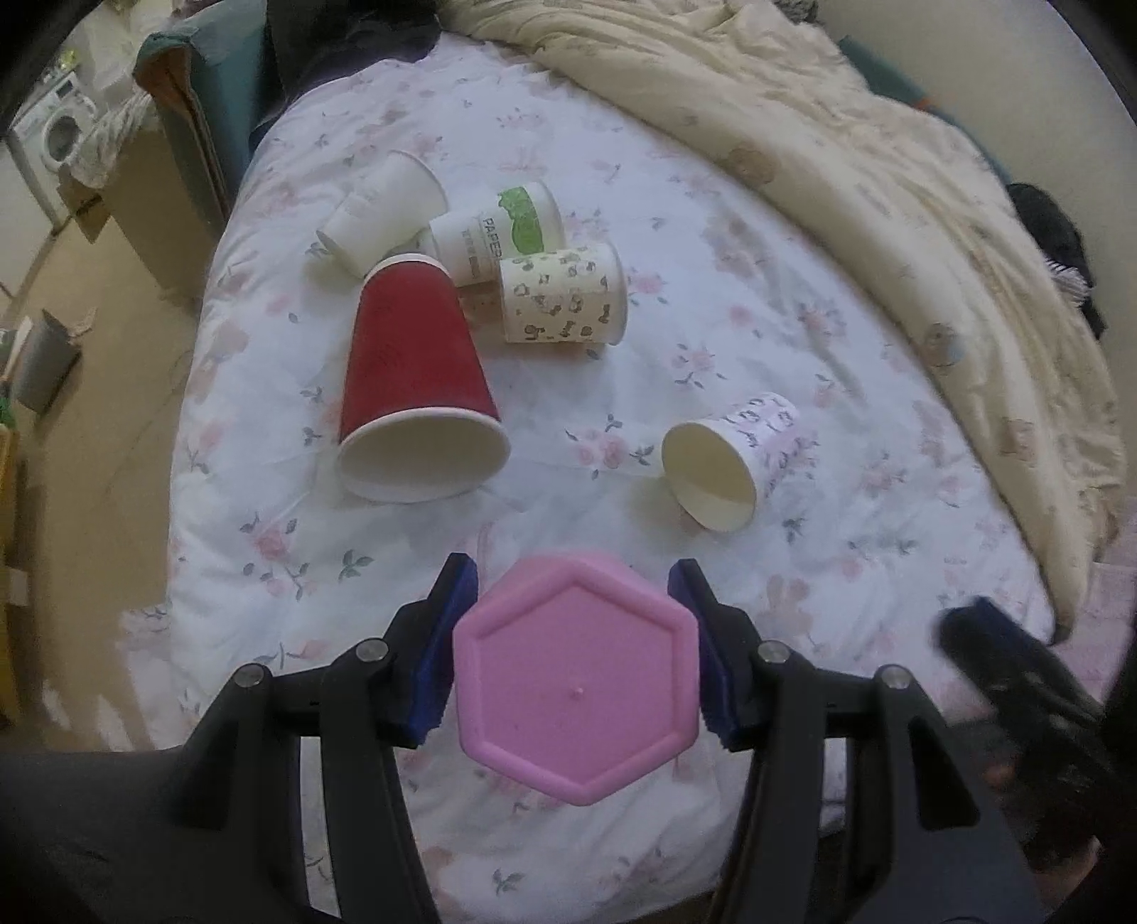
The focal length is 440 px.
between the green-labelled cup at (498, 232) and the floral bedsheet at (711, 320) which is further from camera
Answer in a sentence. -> Seen from the camera, of the green-labelled cup at (498, 232) and the floral bedsheet at (711, 320) the further one is the floral bedsheet.
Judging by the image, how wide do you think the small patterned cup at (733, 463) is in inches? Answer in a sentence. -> The real width of the small patterned cup at (733, 463) is roughly 2.1 in.
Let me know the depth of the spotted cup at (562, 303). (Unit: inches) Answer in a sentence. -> The range from the camera to the spotted cup at (562, 303) is 9.6 in.
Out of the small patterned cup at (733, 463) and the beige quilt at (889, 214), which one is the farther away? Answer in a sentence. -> Of the two, the small patterned cup at (733, 463) and the beige quilt at (889, 214), the farther is the beige quilt.
